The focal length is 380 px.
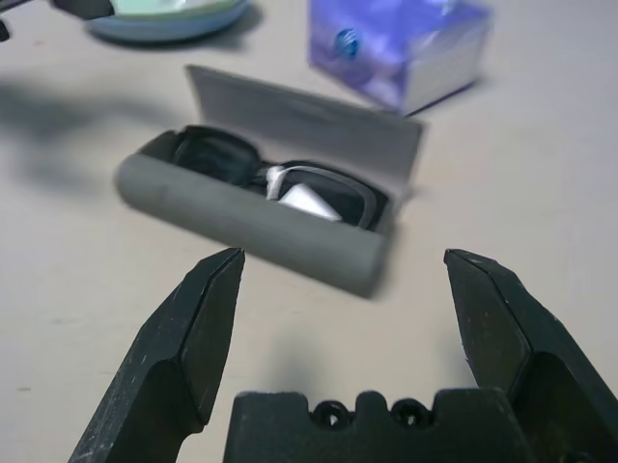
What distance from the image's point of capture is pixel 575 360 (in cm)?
7.4

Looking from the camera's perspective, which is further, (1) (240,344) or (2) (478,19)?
(2) (478,19)

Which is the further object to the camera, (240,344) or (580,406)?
(240,344)

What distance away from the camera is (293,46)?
14.93 inches

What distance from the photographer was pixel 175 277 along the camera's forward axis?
190 millimetres

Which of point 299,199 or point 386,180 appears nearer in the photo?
point 299,199

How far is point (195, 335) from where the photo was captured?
85mm

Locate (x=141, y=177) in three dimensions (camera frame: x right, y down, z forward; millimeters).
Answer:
(-89, -28, 208)

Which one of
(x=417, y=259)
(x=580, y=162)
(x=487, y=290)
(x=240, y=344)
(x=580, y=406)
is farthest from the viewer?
(x=580, y=162)

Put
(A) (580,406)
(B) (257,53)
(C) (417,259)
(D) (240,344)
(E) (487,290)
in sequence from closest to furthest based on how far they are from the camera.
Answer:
(A) (580,406) → (E) (487,290) → (D) (240,344) → (C) (417,259) → (B) (257,53)

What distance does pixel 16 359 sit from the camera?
0.160m

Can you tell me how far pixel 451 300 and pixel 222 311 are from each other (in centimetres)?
12.6

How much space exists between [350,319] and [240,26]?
0.362 metres

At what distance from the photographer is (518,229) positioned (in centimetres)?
22.1

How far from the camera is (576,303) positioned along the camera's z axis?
0.617 ft

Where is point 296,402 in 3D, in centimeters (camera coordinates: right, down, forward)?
(-0.1, 2.8, 6.2)

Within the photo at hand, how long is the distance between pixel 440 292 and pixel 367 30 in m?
0.204

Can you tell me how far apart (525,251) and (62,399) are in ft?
0.765

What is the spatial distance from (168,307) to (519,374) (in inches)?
3.13

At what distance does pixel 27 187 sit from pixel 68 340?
0.117 metres

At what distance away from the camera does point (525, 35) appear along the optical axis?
0.419m

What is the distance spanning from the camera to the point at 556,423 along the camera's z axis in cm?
7.3

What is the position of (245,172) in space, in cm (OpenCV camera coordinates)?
(-3.3, -3.3, 21.7)
